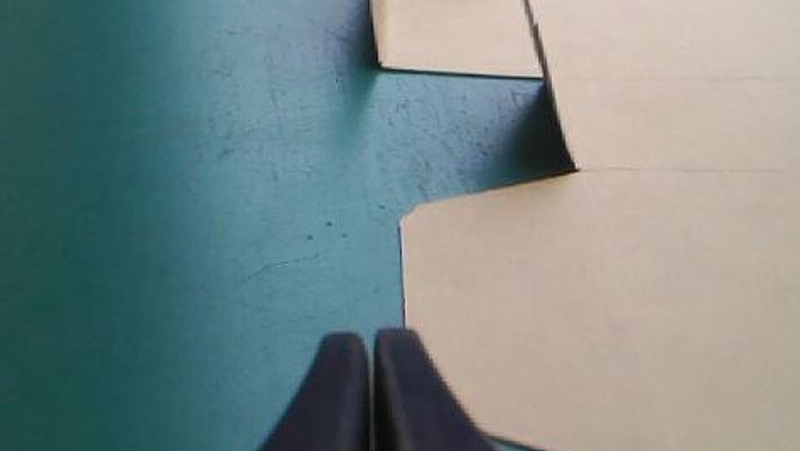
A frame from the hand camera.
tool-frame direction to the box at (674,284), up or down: down
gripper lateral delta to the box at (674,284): 0.145 metres right
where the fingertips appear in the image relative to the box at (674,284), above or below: below
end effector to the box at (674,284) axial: 0.244 metres
